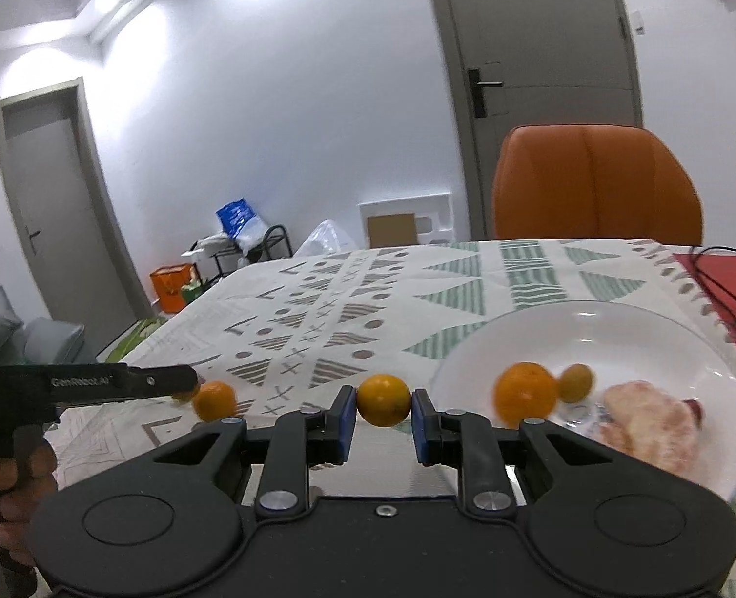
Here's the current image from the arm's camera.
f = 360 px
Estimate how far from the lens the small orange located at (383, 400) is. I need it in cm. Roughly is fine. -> 13 centimeters
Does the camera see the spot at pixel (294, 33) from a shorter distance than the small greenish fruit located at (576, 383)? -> No
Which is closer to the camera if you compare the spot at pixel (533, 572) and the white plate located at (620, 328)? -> The spot at pixel (533, 572)
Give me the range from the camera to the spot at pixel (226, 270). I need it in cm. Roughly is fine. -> 222 centimeters
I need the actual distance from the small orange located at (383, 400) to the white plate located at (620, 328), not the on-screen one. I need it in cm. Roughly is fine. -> 20 centimeters
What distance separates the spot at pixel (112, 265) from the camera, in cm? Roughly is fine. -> 229 centimeters
